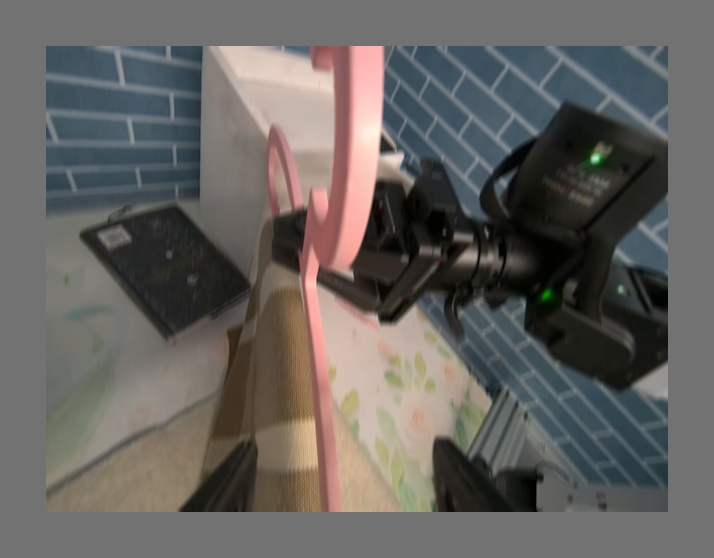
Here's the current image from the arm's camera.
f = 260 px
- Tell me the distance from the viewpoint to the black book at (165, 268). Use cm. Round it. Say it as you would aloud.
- Forty-one centimetres.
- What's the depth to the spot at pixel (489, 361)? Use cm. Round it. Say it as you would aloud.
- Sixty-seven centimetres.
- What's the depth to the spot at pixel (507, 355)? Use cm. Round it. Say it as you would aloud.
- Sixty-four centimetres.
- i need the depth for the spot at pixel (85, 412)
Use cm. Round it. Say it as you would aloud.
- Twenty-eight centimetres.
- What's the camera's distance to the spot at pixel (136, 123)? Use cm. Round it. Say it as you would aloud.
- Forty-two centimetres.
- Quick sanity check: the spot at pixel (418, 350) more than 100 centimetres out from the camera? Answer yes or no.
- No.
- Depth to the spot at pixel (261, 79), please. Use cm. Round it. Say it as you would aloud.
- Forty-two centimetres.
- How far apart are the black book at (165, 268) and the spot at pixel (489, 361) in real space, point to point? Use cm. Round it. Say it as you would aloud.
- Seventy-three centimetres.
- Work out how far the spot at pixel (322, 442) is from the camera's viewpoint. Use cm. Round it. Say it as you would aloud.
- Eleven centimetres.
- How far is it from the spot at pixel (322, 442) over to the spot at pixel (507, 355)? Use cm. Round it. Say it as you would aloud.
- Sixty-six centimetres.
